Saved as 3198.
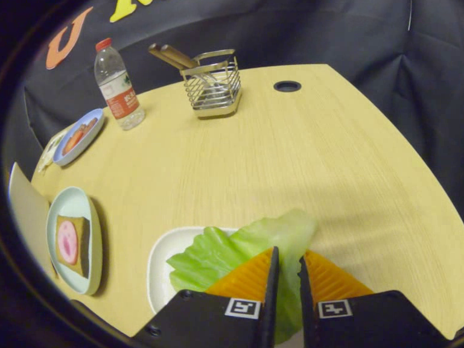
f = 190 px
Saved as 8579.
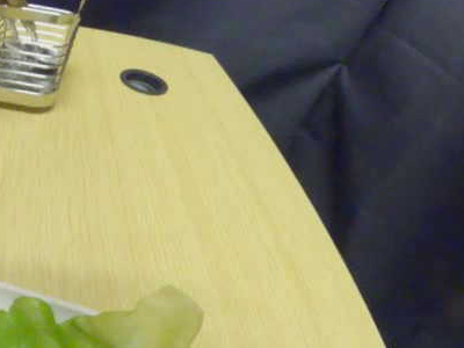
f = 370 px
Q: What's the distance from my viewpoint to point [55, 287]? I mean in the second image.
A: I'd say 6.8 in.
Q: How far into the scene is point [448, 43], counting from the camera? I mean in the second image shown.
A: 23.2 in, roughly.
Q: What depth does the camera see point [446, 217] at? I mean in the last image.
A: Close to 23.7 in.
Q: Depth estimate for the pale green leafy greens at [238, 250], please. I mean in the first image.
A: The camera is 5.7 in from the pale green leafy greens at [238, 250].
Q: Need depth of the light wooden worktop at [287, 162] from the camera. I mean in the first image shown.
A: Maybe 8.3 in.
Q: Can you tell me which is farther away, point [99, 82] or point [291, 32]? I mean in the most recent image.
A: It would be point [291, 32].
